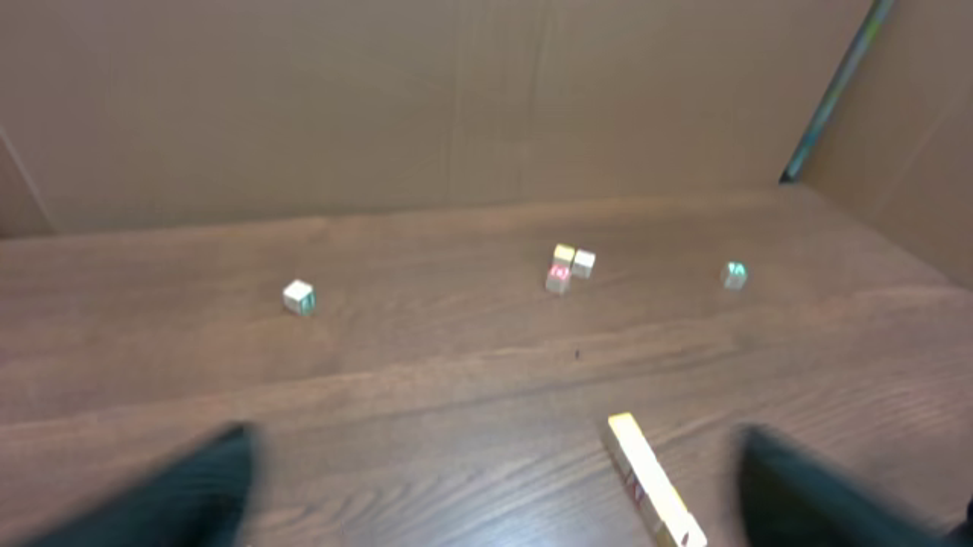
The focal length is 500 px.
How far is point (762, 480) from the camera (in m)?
0.080
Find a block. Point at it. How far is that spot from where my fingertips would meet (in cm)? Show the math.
Where the fingertips would meet: pixel (483, 449), depth ~ 9.5 cm
Block: pixel (671, 521), depth ~ 48.1 cm
Forward = object depth - fingertip depth = 48.1 - 9.5 = 38.6 cm
Right of the fingertips ~ 18.0 cm
Down from the fingertips ~ 20.9 cm
Straight-line distance = sqrt(forward**2 + right**2 + down**2) = sqrt(38.6**2 + 18.0**2 + 20.9**2) = 47.4 cm
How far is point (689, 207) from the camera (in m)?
1.040
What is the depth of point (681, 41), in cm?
87.3
